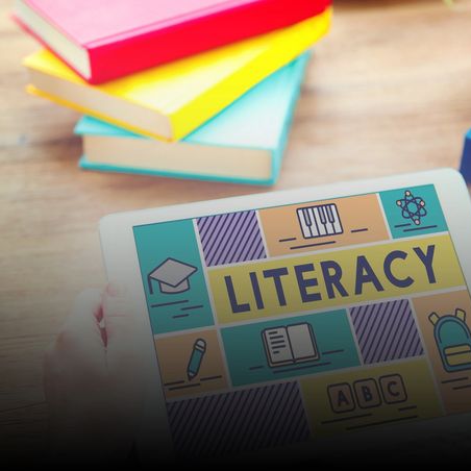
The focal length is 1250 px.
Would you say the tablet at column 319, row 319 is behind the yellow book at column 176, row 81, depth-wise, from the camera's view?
No.
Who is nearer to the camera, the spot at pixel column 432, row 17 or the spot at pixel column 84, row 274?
The spot at pixel column 84, row 274.
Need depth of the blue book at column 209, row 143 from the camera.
88.9 centimetres.
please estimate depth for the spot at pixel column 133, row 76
90.0 centimetres.
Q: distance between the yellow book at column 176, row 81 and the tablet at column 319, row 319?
22.7 centimetres.
